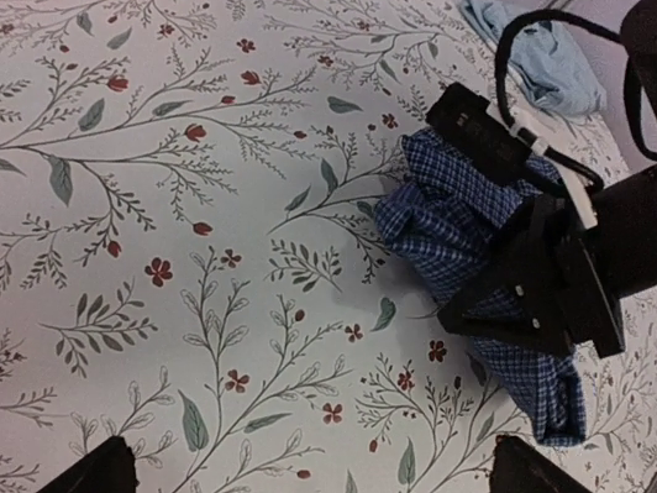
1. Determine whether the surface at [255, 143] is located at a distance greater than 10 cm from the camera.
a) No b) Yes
b
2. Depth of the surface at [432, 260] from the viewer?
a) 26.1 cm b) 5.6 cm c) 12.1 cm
a
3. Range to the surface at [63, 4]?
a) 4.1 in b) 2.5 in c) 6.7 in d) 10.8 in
d
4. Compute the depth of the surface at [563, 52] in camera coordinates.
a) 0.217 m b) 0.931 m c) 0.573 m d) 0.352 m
c
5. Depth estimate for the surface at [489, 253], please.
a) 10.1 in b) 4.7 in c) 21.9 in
a
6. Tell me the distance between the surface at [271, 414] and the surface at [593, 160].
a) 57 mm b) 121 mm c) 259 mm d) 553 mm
d
